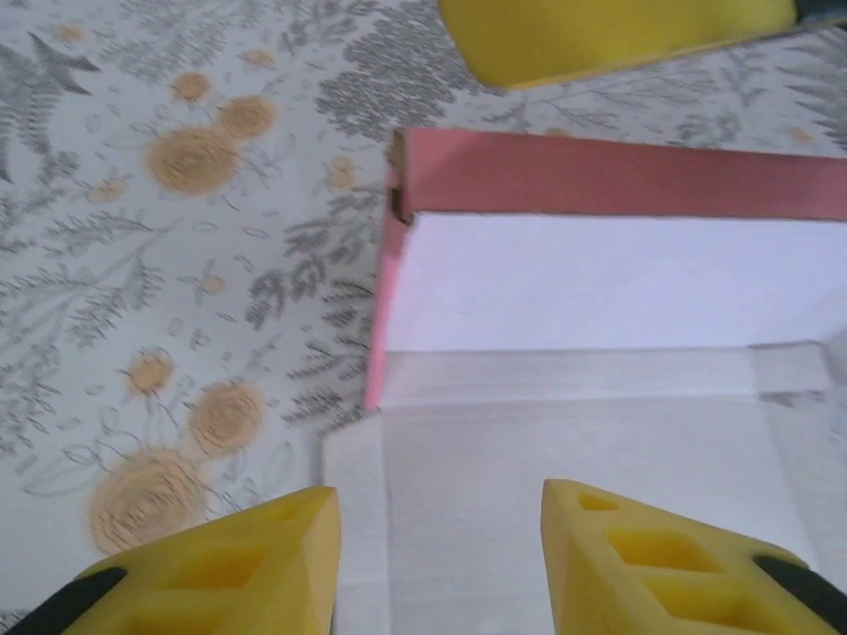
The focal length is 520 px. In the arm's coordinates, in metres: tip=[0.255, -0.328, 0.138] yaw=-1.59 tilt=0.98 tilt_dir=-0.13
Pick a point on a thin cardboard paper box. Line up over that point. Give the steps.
Thin cardboard paper box: at (553, 344)
Going straight down, the gripper lands at: (386, 561)
Gap right in the picture ≈ 0.074 m
Gap up in the picture ≈ 0.092 m
Picture right, in the arm's axes = (cos(yaw), sin(yaw)) = (cos(-1.59), sin(-1.59)) = (-0.019, -1.000)
Picture up, in the arm's axes = (-sin(yaw), cos(yaw)) = (1.000, -0.019)
Move = gap right × picture right + gap up × picture up = 0.074 × (-0.019, -1.000) + 0.092 × (1.000, -0.019) = (0.091, -0.076) m
Target = tip + move = (0.255, -0.328) + (0.091, -0.076) = (0.346, -0.404) m
Length of the move = √(0.091² + (-0.076)²) = 0.119 m
Lined up before the move (within 0.02 m)? 0.119 ≥ 0.02, so no
